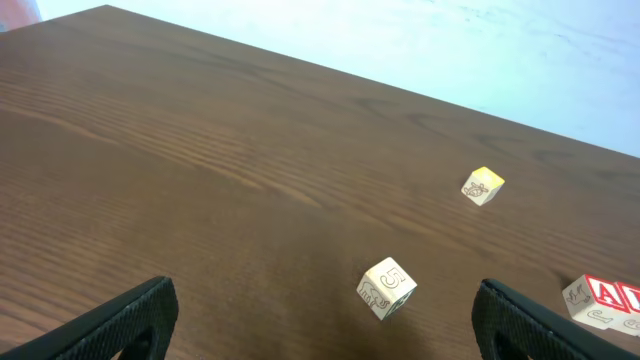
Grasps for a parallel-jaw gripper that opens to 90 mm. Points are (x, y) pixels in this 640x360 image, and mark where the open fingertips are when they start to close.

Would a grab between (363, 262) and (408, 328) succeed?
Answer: Yes

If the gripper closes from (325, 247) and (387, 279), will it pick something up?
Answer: No

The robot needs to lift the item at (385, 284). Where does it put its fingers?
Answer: [[347, 278], [414, 315]]

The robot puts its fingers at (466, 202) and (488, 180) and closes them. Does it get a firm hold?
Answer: Yes

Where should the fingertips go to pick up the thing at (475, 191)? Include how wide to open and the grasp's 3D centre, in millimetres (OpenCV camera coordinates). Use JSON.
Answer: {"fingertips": [[473, 201], [498, 194]], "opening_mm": 46, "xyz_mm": [192, 21, 379]}

